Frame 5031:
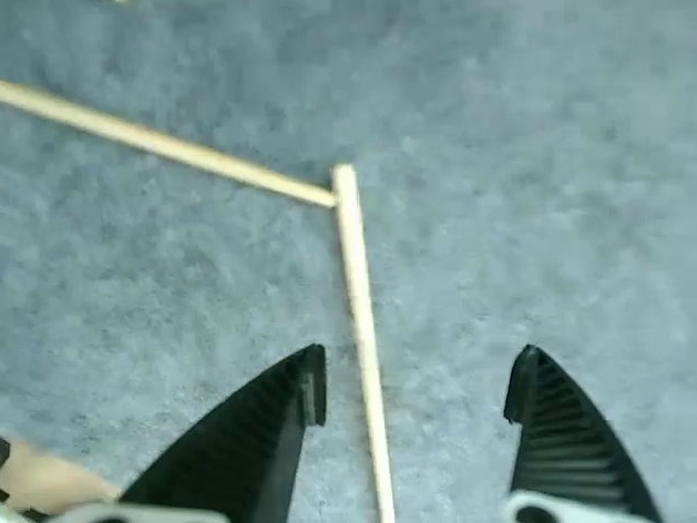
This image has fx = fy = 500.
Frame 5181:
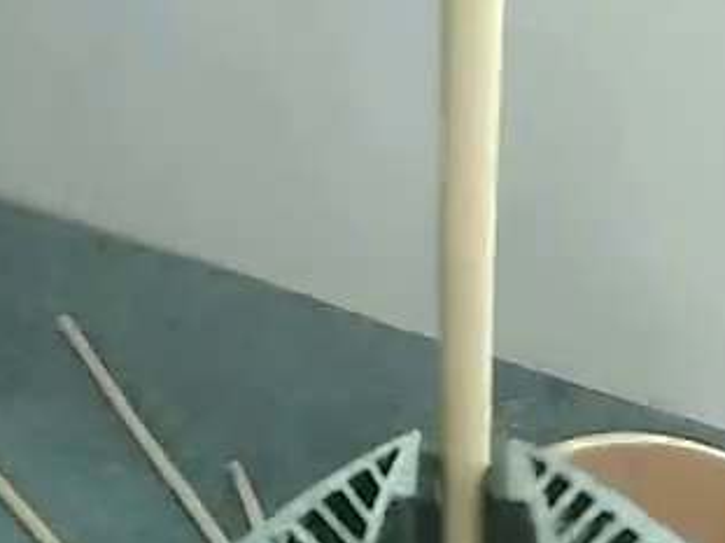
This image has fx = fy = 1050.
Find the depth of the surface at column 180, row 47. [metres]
0.482 m.
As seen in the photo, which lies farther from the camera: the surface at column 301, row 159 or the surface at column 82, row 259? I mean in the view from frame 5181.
The surface at column 82, row 259.
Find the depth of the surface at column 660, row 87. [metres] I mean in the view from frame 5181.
0.354 m.
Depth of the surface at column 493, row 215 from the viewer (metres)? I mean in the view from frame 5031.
0.151 m.
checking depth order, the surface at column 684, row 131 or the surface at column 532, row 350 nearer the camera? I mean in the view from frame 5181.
The surface at column 684, row 131.
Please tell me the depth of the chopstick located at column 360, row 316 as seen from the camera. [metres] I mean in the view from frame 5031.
0.162 m.
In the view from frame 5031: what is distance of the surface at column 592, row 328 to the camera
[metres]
0.171 m.
